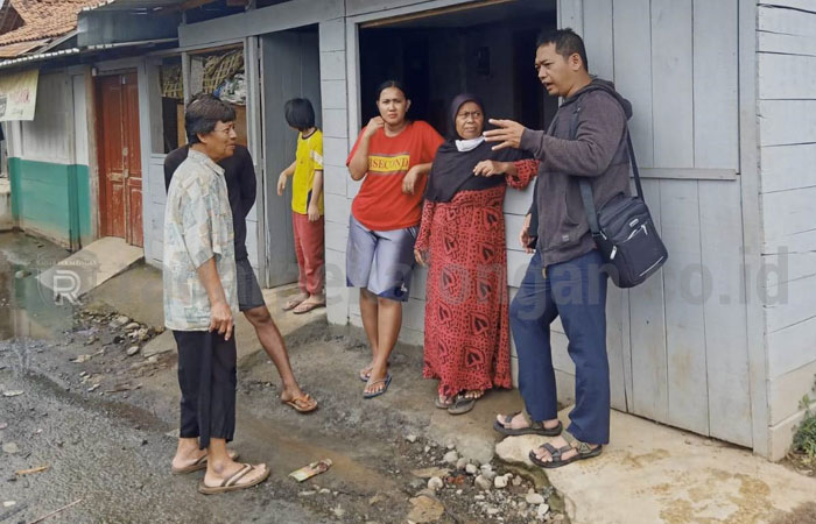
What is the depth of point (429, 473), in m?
4.156
